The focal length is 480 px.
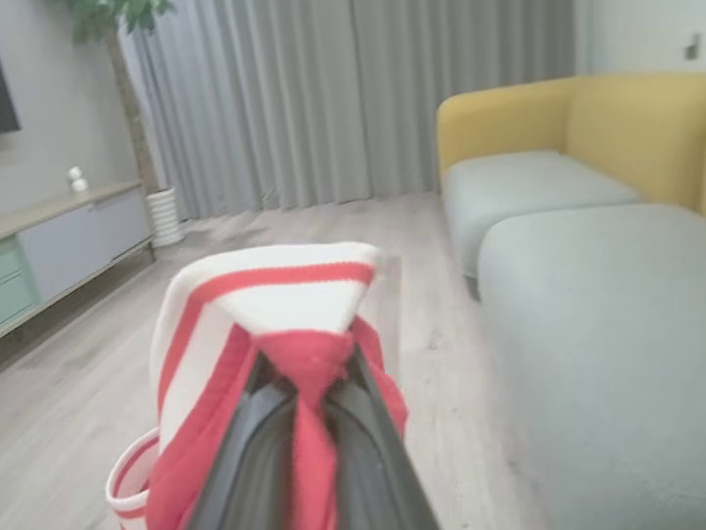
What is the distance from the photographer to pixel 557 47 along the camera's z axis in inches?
130.72

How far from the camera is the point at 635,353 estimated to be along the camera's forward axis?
0.754m

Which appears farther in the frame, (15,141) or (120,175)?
(120,175)

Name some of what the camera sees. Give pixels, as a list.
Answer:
- red garment (266, 305)

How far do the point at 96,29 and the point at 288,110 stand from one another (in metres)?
1.353

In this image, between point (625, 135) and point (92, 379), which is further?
point (625, 135)

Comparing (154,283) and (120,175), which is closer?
(154,283)

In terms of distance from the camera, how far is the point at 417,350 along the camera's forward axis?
153.6 centimetres

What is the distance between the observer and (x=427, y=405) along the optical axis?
1.269 metres

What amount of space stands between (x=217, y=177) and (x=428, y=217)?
1765 millimetres

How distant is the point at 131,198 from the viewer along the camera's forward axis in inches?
104.63

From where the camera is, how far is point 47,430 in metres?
1.339

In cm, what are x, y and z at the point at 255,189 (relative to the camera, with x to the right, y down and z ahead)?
(-77.6, -59.8, 378.8)

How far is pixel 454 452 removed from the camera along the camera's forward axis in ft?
3.608

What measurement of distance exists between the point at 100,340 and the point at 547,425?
176.7cm

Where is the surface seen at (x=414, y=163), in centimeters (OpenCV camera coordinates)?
(44.3, -75.4, 365.2)

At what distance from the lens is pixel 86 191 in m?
2.655

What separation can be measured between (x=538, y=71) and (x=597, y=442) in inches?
128.66
